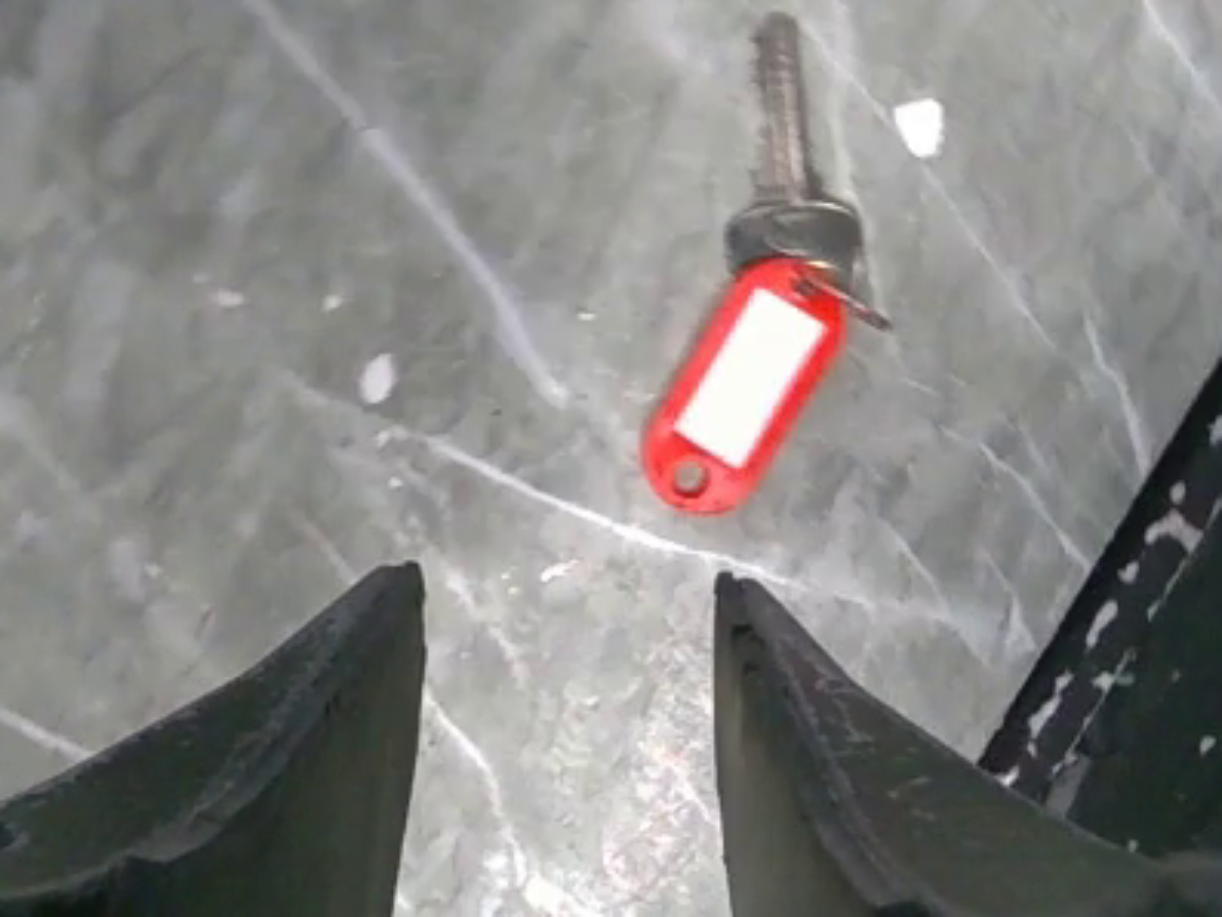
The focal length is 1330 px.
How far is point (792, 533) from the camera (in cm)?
24.5
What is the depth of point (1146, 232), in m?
0.245
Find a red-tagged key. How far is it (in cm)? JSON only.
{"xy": [764, 352], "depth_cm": 23.7}
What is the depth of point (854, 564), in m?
0.247
